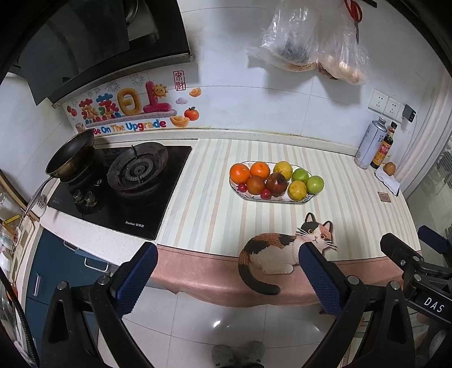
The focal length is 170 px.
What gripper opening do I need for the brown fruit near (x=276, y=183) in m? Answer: Roughly 0.06 m
